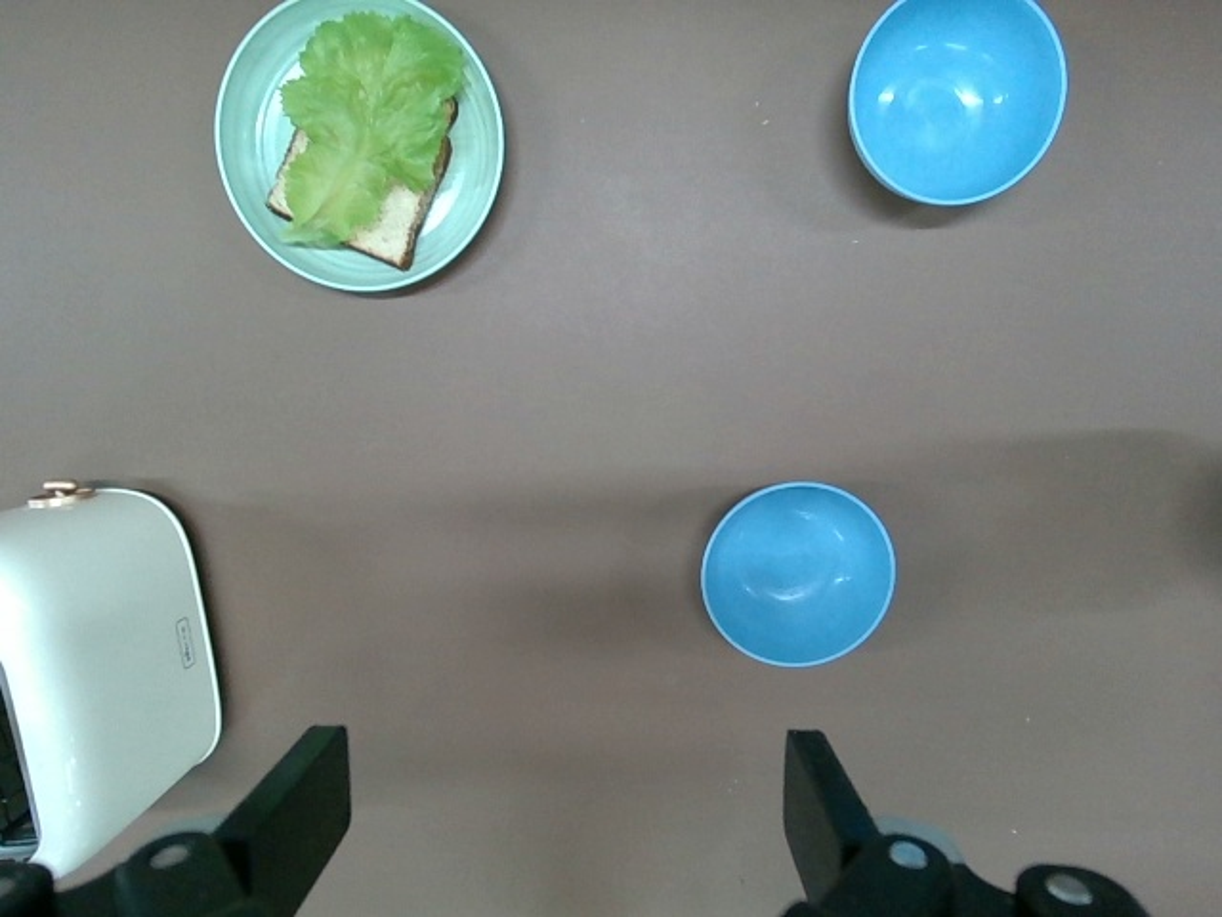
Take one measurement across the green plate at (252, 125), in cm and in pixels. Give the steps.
Actual size ≈ 19.9 cm
Opposite edges: (216, 146), (503, 146)
Apparent size = 503 - 216 = 287 px
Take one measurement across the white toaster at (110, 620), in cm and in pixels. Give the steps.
Actual size ≈ 24.0 cm
Opposite edges: (110, 488), (110, 839)
Apparent size = 839 - 488 = 351 px
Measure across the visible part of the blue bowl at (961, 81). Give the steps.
Actual size ≈ 13.2 cm
Opposite edges: (848, 103), (1064, 103)
Apparent size = 1064 - 848 = 216 px
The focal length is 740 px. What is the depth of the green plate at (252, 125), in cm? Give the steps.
Depth = focal length · actual size / apparent size = 740 · 19.9 / 287 = 51.3 cm
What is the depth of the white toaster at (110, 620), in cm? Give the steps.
Depth = focal length · actual size / apparent size = 740 · 24.0 / 351 = 50.6 cm
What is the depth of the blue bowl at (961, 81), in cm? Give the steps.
Depth = focal length · actual size / apparent size = 740 · 13.2 / 216 = 45.2 cm
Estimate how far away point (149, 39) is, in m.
0.515
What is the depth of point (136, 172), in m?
0.530
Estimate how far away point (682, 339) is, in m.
0.538
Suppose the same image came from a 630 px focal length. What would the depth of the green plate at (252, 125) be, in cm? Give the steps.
Depth = focal length · actual size / apparent size = 630 · 19.9 / 287 = 43.7 cm
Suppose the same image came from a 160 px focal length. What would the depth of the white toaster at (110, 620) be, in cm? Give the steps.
Depth = focal length · actual size / apparent size = 160 · 24.0 / 351 = 10.9 cm
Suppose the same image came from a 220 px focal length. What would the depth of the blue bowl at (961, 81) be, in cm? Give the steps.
Depth = focal length · actual size / apparent size = 220 · 13.2 / 216 = 13.4 cm
